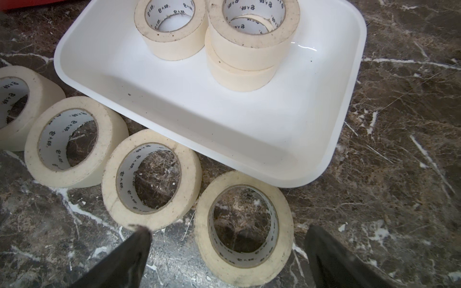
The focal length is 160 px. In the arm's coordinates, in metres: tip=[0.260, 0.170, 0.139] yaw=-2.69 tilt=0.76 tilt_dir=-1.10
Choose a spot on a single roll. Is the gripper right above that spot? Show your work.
Single roll: pixel (172, 47)
Where the gripper would land: (232, 213)
Gap right in the picture ≈ -0.094 m
Gap up in the picture ≈ 0.226 m
Picture right, in the arm's axes = (cos(yaw), sin(yaw)) = (cos(-2.69), sin(-2.69)) = (-0.900, -0.436)
Picture up, in the arm's axes = (-sin(yaw), cos(yaw)) = (0.436, -0.900)
Move = gap right × picture right + gap up × picture up = -0.094 × (-0.900, -0.436) + 0.226 × (0.436, -0.900) = (0.183, -0.162) m
Target = tip + move = (0.260, 0.170) + (0.183, -0.162) = (0.443, 0.008) m
Distance to move = √(0.183² + (-0.162)²) = 0.244 m
Lined up (within 0.02 m)? 0.244 ≥ 0.02, so no
